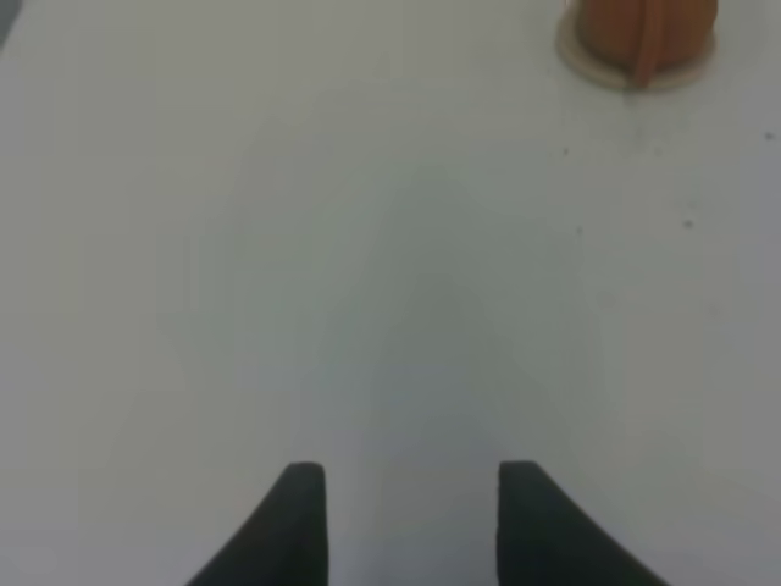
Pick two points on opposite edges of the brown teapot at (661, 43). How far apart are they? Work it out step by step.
True size ≈ 7.2 cm
Edges: (585, 43), (704, 43)
Size in pixels = 704 - 585 = 119 px
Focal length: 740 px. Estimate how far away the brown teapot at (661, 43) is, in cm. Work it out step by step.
Depth = focal length · true size / size in pixels = 740 · 7.2 / 119 = 44.8 cm
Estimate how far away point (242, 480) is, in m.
0.36
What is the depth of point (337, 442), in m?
0.36
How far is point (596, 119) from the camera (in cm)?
45.0
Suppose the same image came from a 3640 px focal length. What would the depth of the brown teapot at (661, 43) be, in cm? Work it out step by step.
Depth = focal length · true size / size in pixels = 3640 · 7.2 / 119 = 220.2 cm
